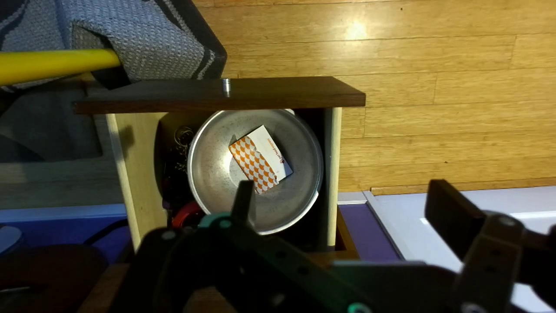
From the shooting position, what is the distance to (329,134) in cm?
46.2

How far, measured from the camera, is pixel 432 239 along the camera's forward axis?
120.6 cm

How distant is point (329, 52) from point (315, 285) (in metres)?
1.337

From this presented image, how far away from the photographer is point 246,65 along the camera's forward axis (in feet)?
4.354

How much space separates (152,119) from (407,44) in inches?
44.49

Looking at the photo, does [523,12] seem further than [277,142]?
Yes

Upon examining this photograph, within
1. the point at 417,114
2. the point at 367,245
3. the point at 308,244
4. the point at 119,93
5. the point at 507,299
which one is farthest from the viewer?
the point at 417,114

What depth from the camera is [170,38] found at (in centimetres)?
121.3

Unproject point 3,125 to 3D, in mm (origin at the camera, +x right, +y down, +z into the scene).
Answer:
(-1204, -146, 1392)

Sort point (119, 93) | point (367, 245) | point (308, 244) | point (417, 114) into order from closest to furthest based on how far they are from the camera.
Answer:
point (119, 93), point (308, 244), point (367, 245), point (417, 114)

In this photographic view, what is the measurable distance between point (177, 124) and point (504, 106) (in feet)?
4.789

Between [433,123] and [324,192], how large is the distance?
113.5 centimetres

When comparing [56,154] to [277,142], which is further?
[56,154]

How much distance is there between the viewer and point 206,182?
0.526 metres

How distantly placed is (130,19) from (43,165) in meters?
0.826

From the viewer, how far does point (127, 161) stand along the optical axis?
0.477 metres

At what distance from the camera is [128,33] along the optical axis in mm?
1142

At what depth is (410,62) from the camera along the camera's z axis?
1.343 meters

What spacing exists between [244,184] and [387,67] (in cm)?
134.5

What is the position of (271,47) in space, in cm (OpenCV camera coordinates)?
(-3.3, -45.4, 130.1)

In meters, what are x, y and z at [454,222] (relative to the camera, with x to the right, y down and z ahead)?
(0.074, 0.027, 0.134)

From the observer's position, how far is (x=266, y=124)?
0.550 metres
